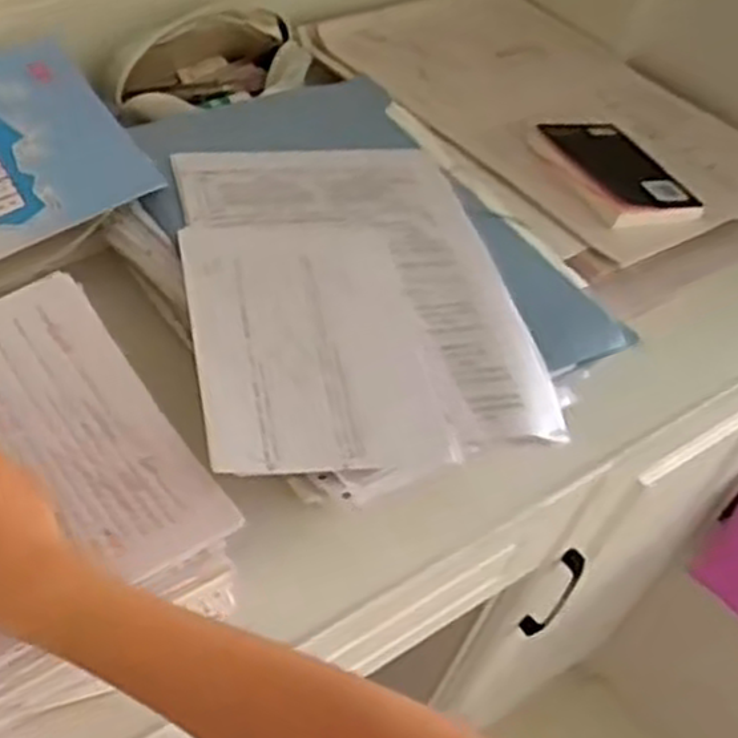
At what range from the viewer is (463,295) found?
0.623m

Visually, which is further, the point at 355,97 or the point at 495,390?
the point at 355,97

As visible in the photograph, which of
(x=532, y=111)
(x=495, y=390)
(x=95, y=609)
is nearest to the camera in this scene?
(x=95, y=609)

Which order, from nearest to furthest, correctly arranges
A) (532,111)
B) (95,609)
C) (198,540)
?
1. (95,609)
2. (198,540)
3. (532,111)

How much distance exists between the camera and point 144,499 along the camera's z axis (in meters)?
0.499

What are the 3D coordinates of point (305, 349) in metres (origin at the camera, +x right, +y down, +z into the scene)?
(-0.039, -0.012, 0.563)

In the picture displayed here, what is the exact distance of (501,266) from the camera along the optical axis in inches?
25.98

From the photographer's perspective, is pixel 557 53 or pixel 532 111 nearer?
pixel 532 111

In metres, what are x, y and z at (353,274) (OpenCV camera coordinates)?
(-0.012, -0.059, 0.608)

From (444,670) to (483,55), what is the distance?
59.5 centimetres

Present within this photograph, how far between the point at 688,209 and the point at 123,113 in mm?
456

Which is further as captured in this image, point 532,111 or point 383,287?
point 532,111

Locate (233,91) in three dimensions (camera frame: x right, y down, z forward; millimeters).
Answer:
(-119, -242, 826)

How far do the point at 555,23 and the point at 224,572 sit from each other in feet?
2.377

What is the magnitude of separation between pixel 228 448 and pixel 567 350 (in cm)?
24.2

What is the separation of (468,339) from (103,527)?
0.245 metres

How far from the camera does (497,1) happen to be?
3.365 feet

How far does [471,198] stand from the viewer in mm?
703

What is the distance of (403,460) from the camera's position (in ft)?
1.744

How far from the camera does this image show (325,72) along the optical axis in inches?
34.85

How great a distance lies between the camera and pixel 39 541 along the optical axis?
1.348ft

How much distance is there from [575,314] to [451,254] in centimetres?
8.6

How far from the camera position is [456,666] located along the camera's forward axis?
0.957m
